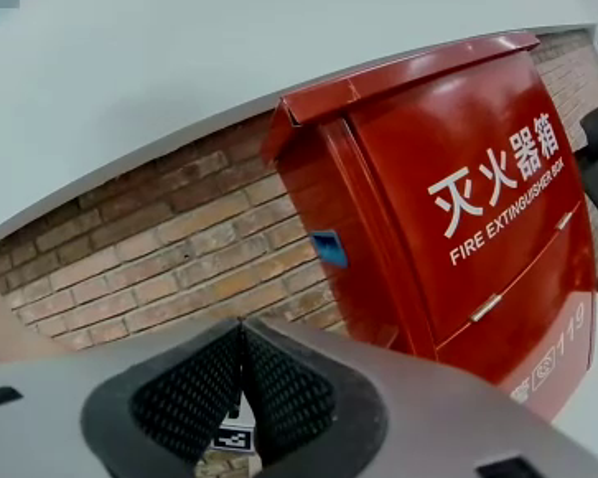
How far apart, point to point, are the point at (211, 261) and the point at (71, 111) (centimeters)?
46
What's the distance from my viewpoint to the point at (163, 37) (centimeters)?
36
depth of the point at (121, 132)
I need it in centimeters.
37
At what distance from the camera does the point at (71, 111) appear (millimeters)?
329
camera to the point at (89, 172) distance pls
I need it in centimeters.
36
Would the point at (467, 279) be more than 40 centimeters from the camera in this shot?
no
